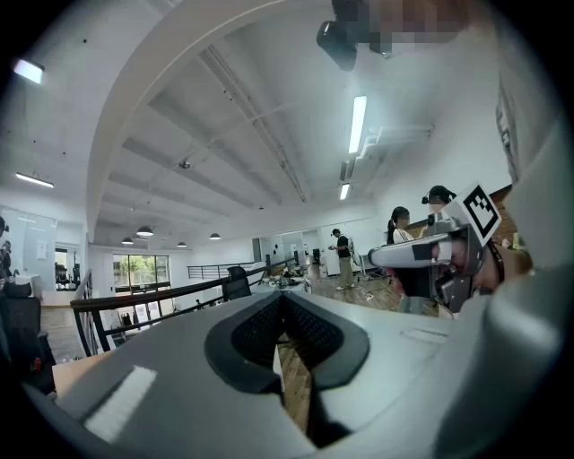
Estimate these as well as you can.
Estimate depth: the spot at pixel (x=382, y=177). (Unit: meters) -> 4.04 m
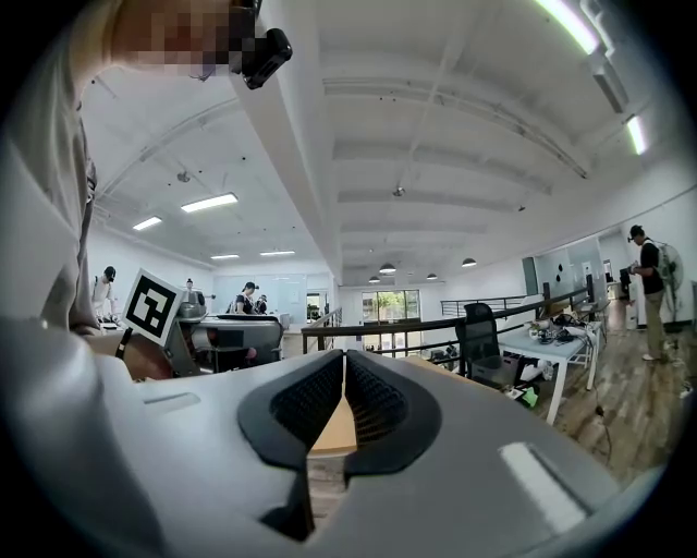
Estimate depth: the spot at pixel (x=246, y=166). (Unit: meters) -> 2.54 m
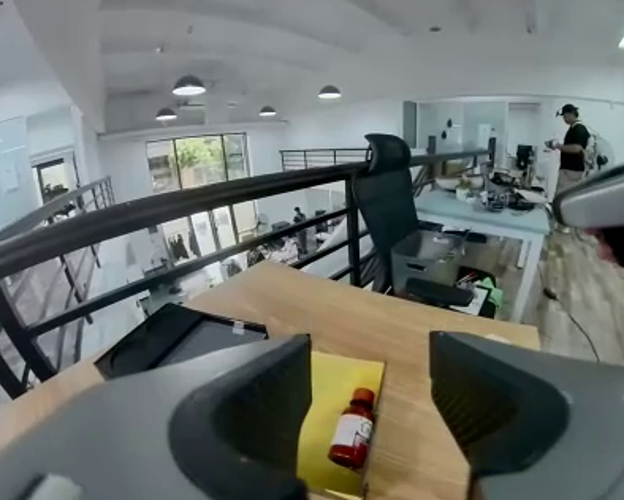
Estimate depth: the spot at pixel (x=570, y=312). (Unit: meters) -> 1.15 m
